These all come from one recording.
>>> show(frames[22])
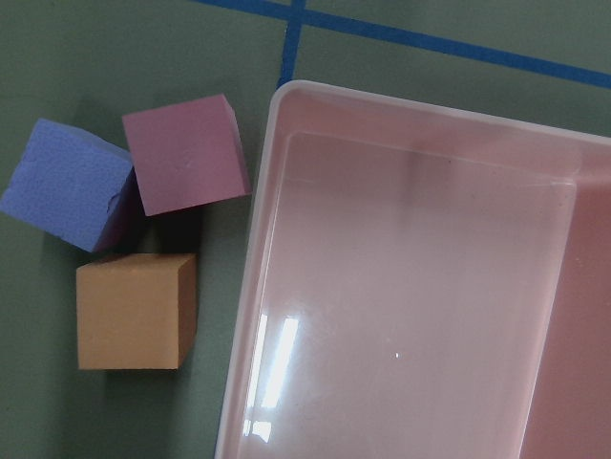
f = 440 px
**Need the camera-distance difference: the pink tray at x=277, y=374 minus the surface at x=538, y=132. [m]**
0.10

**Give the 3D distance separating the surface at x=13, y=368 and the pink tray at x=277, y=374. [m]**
0.19

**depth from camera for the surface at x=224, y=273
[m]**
0.32

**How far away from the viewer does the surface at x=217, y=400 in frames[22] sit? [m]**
0.32

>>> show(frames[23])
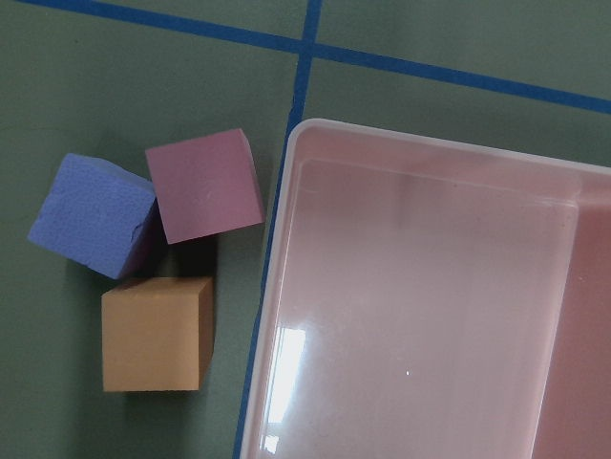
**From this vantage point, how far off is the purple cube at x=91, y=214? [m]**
0.26

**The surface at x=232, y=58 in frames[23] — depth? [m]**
0.32

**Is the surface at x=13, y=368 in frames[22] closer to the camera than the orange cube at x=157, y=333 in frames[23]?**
No.

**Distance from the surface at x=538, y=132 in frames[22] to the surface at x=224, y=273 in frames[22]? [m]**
0.21

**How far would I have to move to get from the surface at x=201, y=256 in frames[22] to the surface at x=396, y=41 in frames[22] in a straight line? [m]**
0.20

